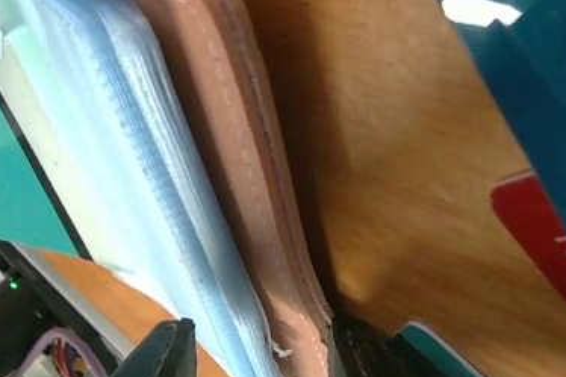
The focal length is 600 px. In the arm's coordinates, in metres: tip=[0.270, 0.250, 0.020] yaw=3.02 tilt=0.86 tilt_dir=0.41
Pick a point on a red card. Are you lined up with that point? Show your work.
Red card: at (521, 203)
Where the gripper would land, going straight down: (288, 326)
Gap right in the image ≈ 0.022 m
Gap up in the image ≈ 0.051 m
Image right, in the arm's axes = (cos(yaw), sin(yaw)) = (cos(3.02), sin(3.02)) = (-0.993, 0.121)
Image up, in the arm's axes = (-sin(yaw), cos(yaw)) = (-0.121, -0.993)
Move = gap right * image right + gap up * image up = 0.022 * (-0.993, 0.121) + 0.051 * (-0.121, -0.993) = (-0.028, -0.048) m
New position = tip + move = (0.270, 0.250) + (-0.028, -0.048) = (0.242, 0.202) m
Length of the move = sqrt((-0.028)^2 + (-0.048)^2) = 0.056 m
Lined up (within 0.02 m)? 0.056 >= 0.02, so no
